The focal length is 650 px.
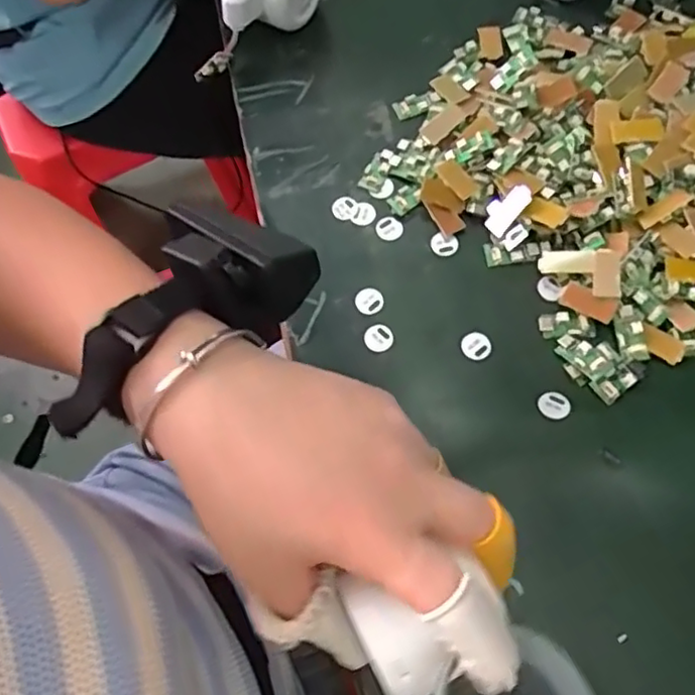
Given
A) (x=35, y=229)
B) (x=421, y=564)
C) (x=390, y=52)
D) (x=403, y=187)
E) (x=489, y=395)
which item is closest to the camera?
(x=421, y=564)

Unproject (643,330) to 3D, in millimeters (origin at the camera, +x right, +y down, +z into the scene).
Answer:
(171, -10, 371)

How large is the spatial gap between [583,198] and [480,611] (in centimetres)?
27.4

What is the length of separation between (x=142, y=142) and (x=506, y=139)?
1.783 ft

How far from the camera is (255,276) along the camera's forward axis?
0.257m

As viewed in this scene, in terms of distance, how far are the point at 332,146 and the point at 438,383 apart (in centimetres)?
18.1

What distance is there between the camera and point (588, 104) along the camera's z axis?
41.0cm

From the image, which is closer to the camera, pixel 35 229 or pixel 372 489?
pixel 372 489

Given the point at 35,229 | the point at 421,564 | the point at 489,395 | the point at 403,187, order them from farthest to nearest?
the point at 403,187
the point at 489,395
the point at 35,229
the point at 421,564

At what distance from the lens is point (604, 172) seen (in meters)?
0.395

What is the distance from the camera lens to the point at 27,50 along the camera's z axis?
665 millimetres

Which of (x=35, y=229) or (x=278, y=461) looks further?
(x=35, y=229)

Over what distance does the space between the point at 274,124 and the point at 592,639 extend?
366 mm

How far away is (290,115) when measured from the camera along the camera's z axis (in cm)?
44.9

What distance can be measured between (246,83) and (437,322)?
228 mm

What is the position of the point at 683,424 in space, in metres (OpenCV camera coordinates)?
(0.182, 0.041, 0.351)

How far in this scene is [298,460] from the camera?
0.235 meters

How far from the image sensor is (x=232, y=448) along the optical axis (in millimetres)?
237

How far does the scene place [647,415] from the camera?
35.3 centimetres

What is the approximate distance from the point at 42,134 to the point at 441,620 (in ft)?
2.683

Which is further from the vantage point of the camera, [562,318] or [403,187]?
[403,187]

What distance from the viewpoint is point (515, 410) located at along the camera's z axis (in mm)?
364

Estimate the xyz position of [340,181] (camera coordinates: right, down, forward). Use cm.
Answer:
(-0.4, -11.1, 42.5)
